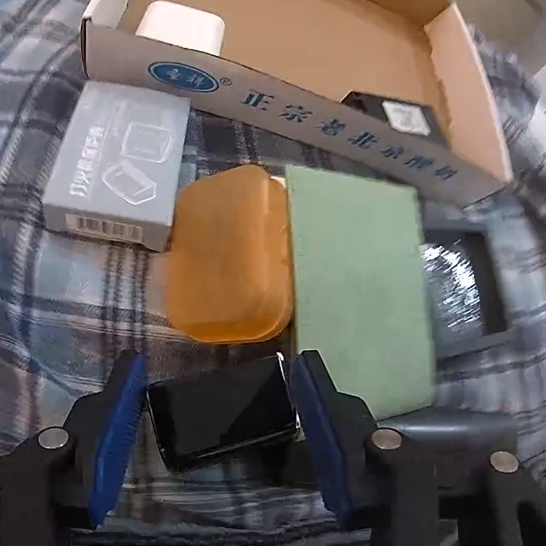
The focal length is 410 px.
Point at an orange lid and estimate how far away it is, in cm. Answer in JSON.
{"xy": [230, 264], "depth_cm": 12.8}
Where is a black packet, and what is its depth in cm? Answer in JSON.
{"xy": [399, 115], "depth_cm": 20.8}
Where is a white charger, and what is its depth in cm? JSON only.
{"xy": [180, 23], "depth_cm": 17.1}
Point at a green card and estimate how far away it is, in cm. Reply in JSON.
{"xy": [360, 298], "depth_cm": 14.2}
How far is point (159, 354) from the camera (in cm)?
14.1
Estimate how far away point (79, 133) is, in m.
0.14
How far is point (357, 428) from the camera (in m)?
0.08
